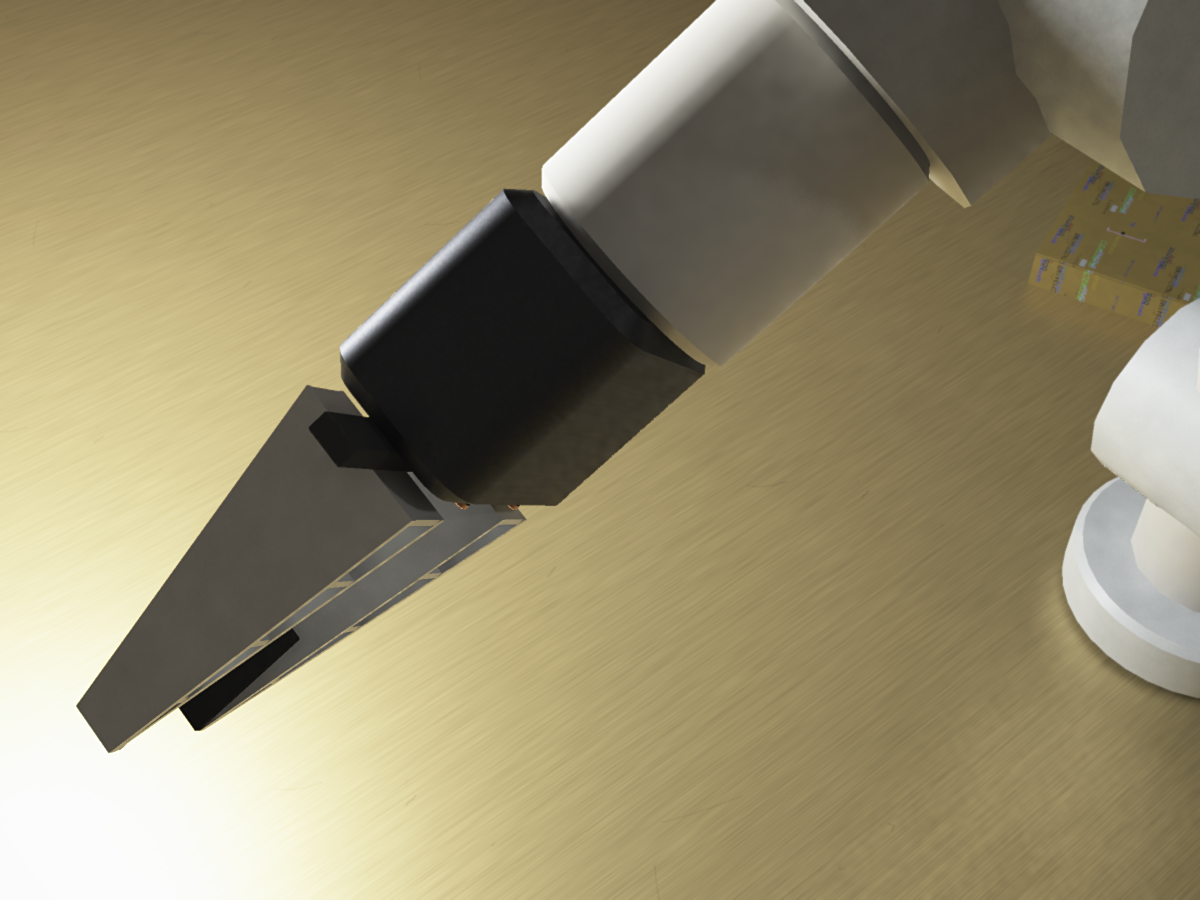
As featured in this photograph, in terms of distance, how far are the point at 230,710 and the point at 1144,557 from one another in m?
0.563

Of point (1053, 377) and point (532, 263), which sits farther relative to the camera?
point (1053, 377)

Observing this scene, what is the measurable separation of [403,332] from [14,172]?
2.925 ft

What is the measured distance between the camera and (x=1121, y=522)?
859mm

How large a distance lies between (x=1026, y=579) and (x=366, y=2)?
0.749m

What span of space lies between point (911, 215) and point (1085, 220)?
11.7 cm

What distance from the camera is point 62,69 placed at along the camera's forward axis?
1.226 metres

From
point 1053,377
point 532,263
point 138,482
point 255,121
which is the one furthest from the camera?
point 255,121

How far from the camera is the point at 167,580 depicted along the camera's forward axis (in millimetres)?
368

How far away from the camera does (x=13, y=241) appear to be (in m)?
1.075

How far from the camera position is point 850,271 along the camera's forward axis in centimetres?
106.4

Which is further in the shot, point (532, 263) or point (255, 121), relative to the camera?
point (255, 121)

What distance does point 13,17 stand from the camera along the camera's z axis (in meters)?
1.280

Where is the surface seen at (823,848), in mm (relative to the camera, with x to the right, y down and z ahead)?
(107, 191, 756)

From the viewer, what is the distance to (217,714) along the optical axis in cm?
41.6

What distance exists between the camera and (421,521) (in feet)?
1.141

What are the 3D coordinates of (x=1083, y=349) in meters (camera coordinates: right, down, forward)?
(0.309, -0.064, 1.011)

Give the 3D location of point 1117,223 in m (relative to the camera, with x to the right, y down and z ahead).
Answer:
(0.348, -0.152, 1.063)

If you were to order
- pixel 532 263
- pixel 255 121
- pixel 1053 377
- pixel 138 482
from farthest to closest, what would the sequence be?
pixel 255 121 → pixel 1053 377 → pixel 138 482 → pixel 532 263

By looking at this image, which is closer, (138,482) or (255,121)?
(138,482)

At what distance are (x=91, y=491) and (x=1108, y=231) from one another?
672 mm

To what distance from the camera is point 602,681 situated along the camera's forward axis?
823 mm

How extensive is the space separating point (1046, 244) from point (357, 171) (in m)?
0.483
